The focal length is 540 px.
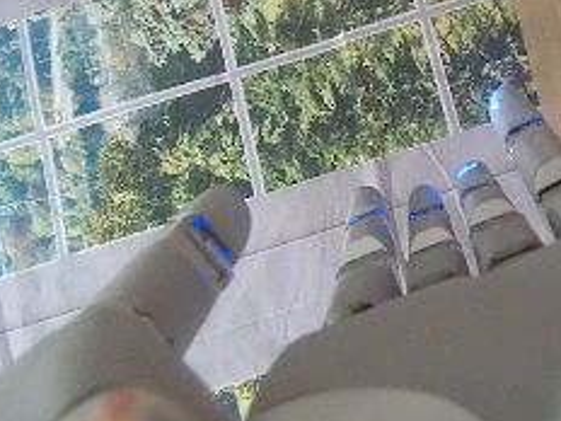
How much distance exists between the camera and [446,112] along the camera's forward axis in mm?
502

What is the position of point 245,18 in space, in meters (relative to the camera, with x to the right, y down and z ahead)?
(-0.031, -0.180, 0.560)

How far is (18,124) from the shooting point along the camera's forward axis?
2.034 ft

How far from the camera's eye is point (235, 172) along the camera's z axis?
55.5cm

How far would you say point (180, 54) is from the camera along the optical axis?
22.74 inches

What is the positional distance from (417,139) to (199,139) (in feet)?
0.71

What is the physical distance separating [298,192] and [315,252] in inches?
2.21

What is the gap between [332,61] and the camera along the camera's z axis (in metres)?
0.54

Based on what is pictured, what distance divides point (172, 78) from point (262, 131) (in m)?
0.10

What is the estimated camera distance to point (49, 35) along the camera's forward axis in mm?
616

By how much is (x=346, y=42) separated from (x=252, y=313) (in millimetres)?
257

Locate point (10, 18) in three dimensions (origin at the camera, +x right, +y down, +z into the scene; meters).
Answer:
(-0.267, -0.186, 0.630)

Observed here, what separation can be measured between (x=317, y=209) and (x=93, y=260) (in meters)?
0.22

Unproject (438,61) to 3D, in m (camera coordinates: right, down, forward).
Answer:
(0.156, -0.134, 0.505)

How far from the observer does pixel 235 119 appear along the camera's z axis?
55.9 cm

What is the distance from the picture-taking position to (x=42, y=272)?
603mm

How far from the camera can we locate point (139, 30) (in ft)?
1.94
